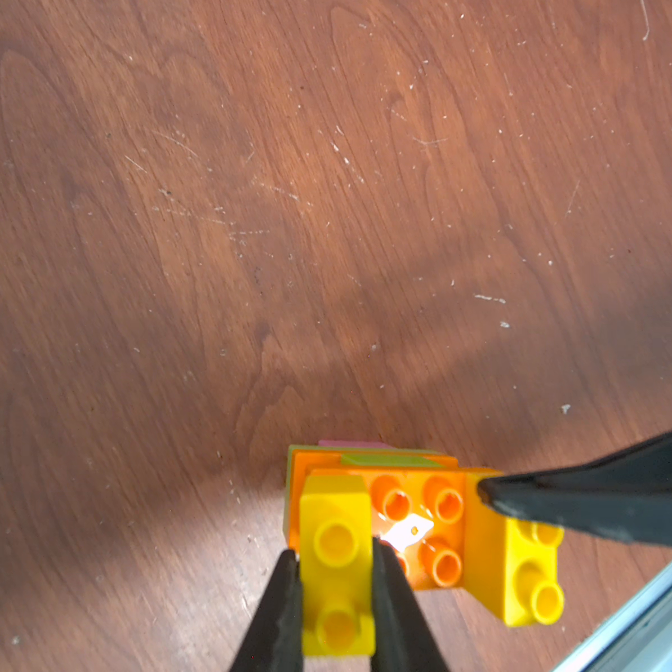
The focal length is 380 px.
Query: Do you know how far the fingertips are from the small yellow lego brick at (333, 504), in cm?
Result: 2.6 centimeters
